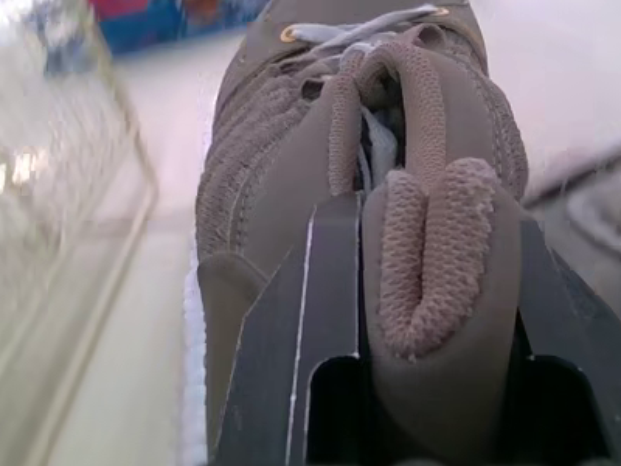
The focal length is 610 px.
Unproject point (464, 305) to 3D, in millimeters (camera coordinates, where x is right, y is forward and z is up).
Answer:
(16, 61, -7)

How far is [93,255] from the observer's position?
0.884ft

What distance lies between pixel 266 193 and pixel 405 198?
5.2cm

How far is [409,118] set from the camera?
0.333 ft

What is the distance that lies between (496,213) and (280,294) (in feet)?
0.09

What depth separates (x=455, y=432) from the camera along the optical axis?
64 millimetres

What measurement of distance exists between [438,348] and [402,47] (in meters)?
0.07

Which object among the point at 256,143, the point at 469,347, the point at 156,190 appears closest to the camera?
the point at 469,347

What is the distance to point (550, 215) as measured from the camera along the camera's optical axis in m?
0.20

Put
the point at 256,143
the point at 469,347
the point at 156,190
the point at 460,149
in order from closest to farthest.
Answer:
the point at 469,347 < the point at 460,149 < the point at 256,143 < the point at 156,190

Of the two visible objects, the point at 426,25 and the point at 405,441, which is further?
the point at 426,25

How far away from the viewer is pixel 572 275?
0.07 meters

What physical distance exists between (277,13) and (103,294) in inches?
5.17

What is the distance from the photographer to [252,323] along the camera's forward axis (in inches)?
2.69

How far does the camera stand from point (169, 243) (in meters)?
0.27

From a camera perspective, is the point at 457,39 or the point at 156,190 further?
the point at 156,190

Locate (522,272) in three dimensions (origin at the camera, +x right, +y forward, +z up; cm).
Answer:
(2.4, 6.9, -0.5)

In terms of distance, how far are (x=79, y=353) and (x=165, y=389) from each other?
4.3 cm

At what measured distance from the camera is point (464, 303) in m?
0.06

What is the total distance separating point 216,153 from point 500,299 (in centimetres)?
10.7

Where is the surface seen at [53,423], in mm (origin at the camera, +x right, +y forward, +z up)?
(-84, 206, -62)

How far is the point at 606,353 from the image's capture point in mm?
60

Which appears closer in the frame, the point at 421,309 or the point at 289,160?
the point at 421,309
